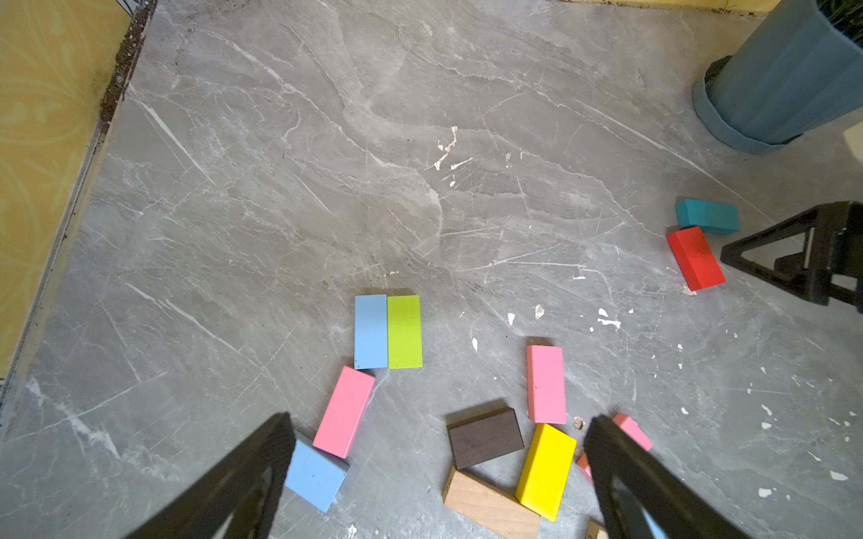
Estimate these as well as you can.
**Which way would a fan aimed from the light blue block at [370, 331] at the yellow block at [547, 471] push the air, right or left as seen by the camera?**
Right.

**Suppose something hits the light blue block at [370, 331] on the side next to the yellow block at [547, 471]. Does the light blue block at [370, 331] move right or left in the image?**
Left.

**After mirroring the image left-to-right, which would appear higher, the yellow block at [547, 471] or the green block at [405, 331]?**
The green block.

